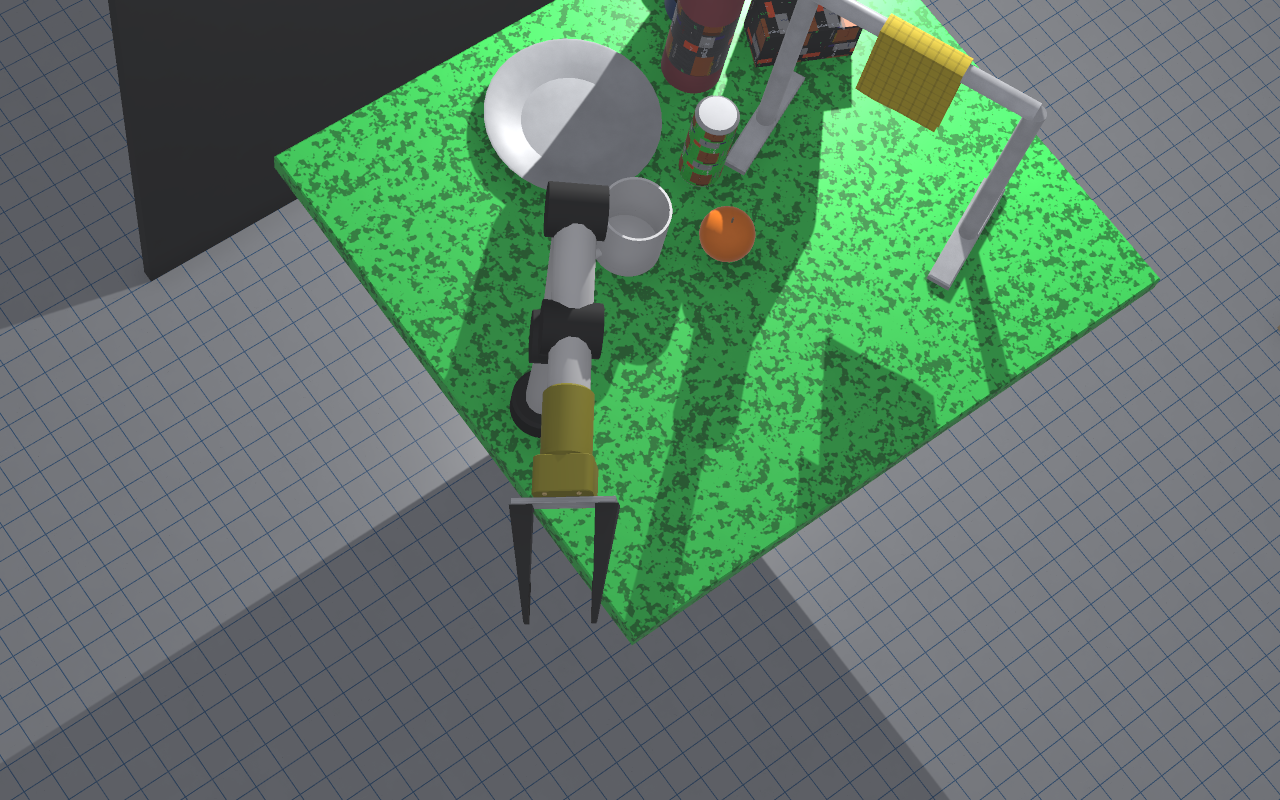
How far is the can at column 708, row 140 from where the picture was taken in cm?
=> 266cm
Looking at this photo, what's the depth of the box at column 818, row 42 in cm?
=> 282cm
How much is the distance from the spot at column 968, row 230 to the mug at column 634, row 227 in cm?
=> 40cm
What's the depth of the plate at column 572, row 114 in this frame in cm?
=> 278cm
